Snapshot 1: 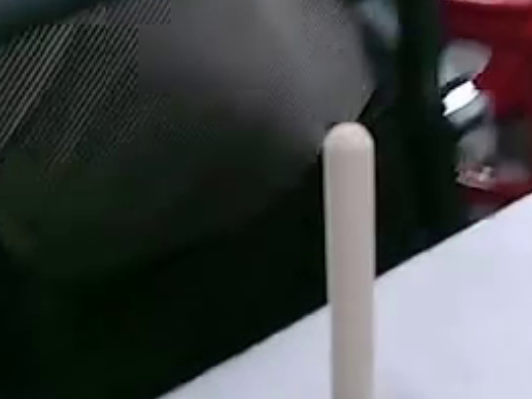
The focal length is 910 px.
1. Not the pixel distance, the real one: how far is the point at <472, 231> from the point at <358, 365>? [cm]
~43.7 cm
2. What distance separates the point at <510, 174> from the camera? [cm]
~157.6 cm
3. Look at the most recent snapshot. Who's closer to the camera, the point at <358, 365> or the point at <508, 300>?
The point at <358, 365>
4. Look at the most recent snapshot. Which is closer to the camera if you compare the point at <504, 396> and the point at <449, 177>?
The point at <504, 396>
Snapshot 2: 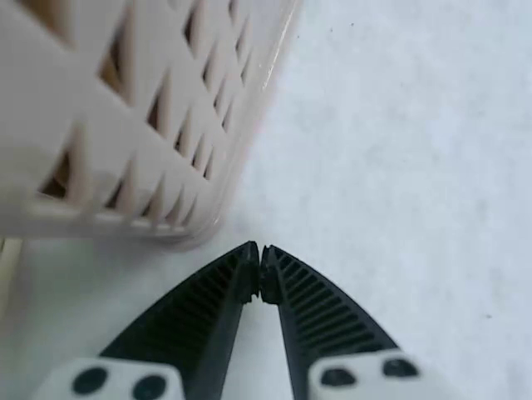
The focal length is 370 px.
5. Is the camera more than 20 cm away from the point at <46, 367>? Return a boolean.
False
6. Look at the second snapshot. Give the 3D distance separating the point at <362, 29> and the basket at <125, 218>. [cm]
~11.8 cm
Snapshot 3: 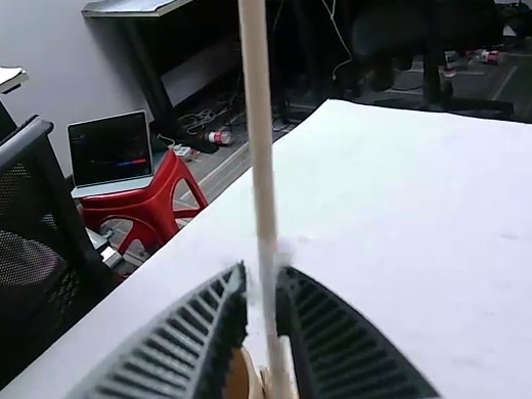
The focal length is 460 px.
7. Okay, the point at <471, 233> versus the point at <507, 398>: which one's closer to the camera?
The point at <507, 398>
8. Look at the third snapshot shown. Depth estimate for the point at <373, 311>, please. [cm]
~42.3 cm
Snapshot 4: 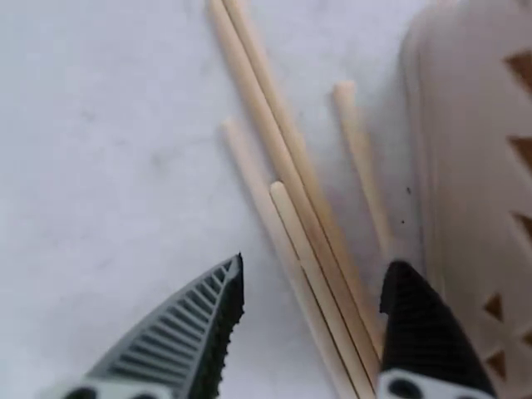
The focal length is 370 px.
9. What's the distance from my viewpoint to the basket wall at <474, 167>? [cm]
~9.2 cm
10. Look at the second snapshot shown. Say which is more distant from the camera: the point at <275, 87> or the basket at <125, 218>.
The point at <275, 87>
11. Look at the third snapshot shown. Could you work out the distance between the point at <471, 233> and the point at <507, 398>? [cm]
~17.4 cm
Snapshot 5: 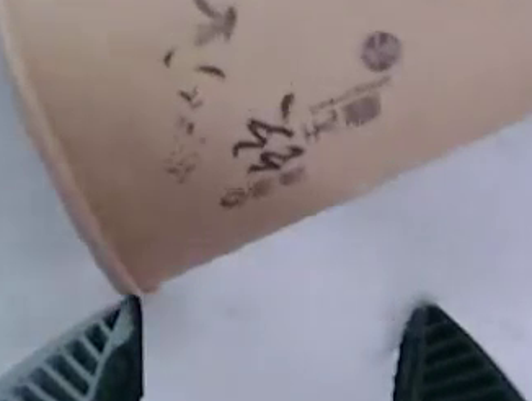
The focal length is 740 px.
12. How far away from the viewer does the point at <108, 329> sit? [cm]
~11.8 cm
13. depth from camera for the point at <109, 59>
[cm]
~10.6 cm
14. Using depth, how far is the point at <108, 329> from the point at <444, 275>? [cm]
~9.0 cm
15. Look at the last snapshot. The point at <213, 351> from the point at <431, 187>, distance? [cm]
~6.6 cm
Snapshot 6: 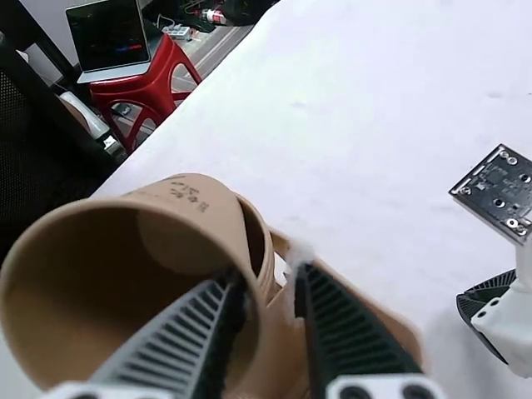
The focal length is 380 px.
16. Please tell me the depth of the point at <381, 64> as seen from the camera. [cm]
~46.8 cm
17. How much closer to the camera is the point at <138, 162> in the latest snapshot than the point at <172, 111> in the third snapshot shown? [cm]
186.3 cm
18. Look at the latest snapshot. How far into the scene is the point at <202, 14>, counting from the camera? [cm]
~220.9 cm
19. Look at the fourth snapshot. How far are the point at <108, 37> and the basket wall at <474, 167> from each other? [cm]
~11.3 cm
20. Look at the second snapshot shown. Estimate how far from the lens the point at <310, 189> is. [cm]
~13.6 cm
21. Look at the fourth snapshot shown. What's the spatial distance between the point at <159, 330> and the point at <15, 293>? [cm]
~7.2 cm
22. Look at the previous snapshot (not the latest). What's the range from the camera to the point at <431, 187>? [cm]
~17.1 cm
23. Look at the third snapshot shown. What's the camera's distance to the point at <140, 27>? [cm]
~214.7 cm
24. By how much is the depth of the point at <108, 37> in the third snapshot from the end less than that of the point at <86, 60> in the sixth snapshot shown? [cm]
129.6 cm
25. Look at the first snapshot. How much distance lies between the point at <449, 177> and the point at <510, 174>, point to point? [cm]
~85.1 cm
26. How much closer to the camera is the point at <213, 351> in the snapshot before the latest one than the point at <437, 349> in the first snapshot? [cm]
30.3 cm
